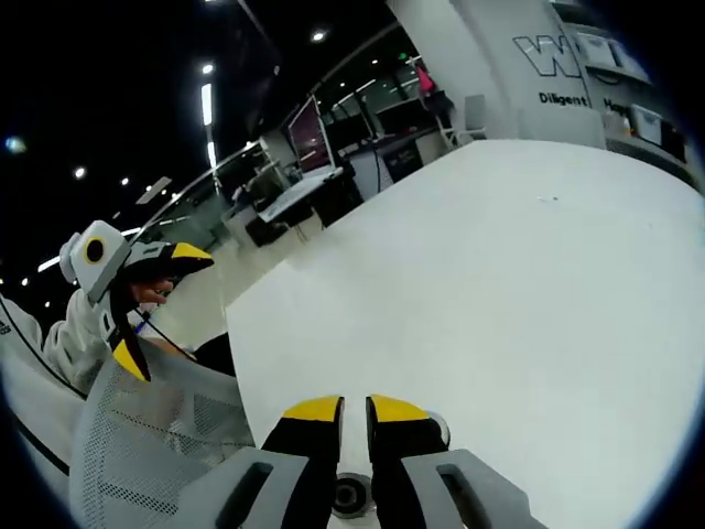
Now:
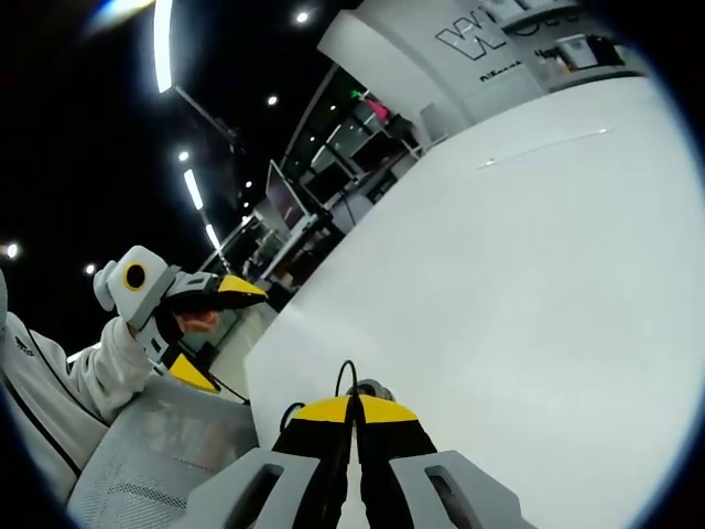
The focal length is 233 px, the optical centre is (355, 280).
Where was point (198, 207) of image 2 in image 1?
[206, 123]
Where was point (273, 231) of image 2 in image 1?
[274, 164]
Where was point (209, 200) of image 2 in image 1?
[221, 117]
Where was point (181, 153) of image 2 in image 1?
[205, 66]
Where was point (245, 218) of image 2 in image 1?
[248, 143]
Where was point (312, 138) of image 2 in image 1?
[342, 83]
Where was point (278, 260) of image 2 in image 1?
[284, 207]
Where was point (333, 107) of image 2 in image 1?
[375, 61]
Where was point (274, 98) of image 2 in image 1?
[321, 35]
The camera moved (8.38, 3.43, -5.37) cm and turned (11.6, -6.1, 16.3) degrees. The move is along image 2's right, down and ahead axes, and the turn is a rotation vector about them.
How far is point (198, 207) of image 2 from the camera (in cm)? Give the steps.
In image 1: (206, 123)
Lens distortion: too large to triangulate
Depth by eye ≈ 307.2 cm
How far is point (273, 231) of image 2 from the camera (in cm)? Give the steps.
In image 1: (274, 164)
Lens distortion: too large to triangulate
Depth by eye ≈ 431.6 cm
